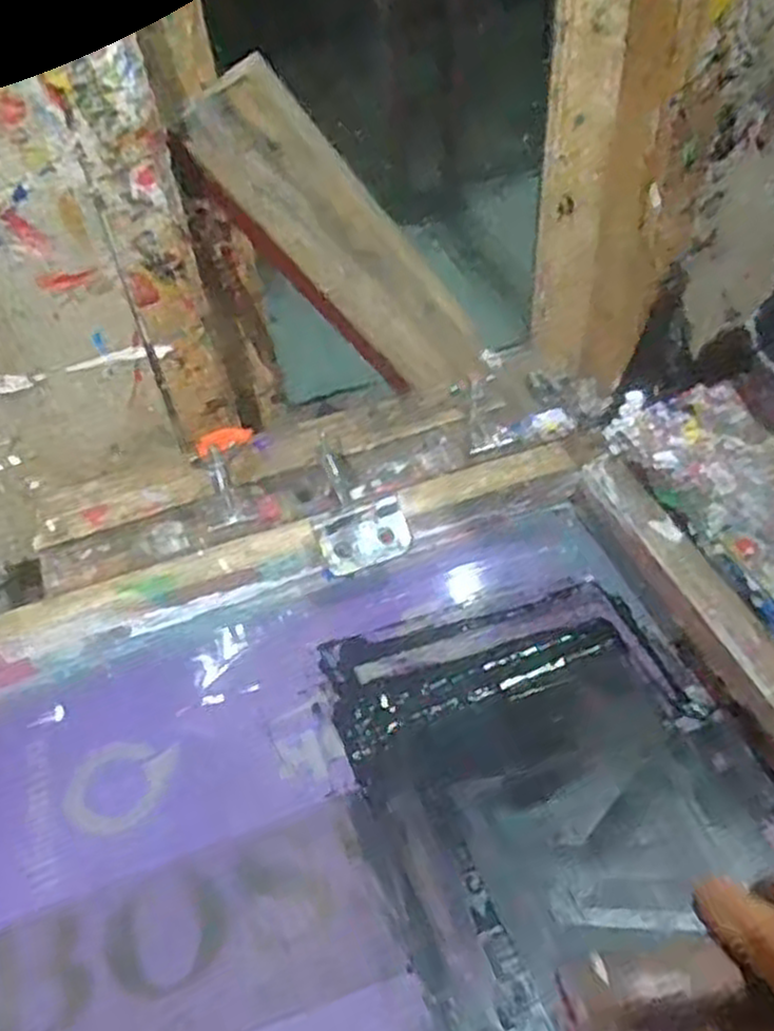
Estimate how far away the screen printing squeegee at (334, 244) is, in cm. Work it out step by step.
Opposite edges: (207, 89), (450, 388)
True span ≈ 31.7 cm
Span in the image = √((450 − 207)² + (388 − 89)²) = 385 px
Focal length ≈ 800 px
Depth = focal length × true span / span in the image = 800 × 31.7 / 385 = 65.9 cm
